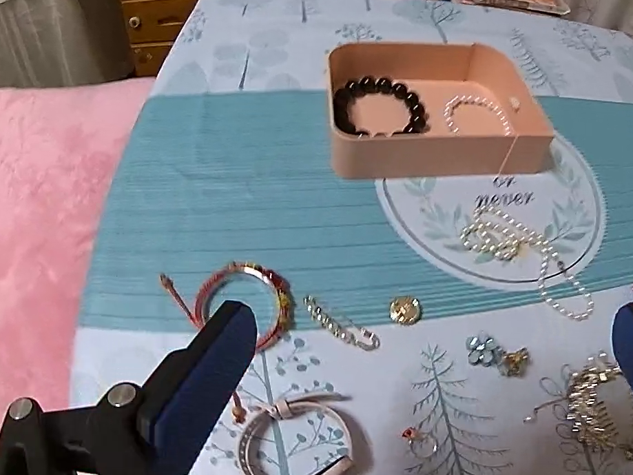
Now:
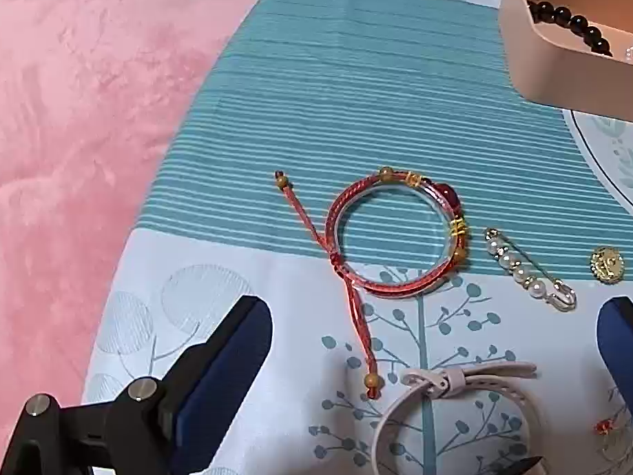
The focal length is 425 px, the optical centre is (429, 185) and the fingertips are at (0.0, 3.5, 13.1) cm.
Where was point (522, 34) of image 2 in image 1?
[329, 127]
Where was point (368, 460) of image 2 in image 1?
[243, 464]
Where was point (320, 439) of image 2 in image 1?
[212, 452]
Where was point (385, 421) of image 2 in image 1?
[250, 437]
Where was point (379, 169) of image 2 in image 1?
[227, 264]
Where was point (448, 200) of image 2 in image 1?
[273, 282]
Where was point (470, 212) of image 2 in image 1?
[296, 284]
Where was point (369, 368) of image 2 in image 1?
[234, 403]
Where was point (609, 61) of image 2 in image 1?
[402, 141]
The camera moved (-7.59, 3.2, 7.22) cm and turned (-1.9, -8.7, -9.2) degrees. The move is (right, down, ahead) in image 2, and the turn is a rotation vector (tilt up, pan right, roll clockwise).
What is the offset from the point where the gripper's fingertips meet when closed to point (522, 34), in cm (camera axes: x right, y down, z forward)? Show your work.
Same point in image 1: (329, 127)
Lens distortion: too large to triangulate
Depth by eye ≈ 24.9 cm
Right of the camera ≈ 5.8 cm
Down from the camera ≈ -9.5 cm
From the fingertips = (right, down, depth) - fingertips = (5.8, -9.5, 24.9) - (0.0, 3.5, 13.1) = (5.8, -13.0, 11.8) cm
Between the fingers? no
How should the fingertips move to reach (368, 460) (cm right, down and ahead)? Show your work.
Same point in image 1: (243, 464)
Lens distortion: too large to triangulate
Depth by eye ≈ 13.3 cm
Right of the camera ≈ -2.3 cm
Down from the camera ≈ 10.2 cm
From the fingertips = (right, down, depth) - fingertips = (-2.3, 10.2, 13.3) - (0.0, 3.5, 13.1) = (-2.3, 6.7, 0.2) cm
Between the fingers? no
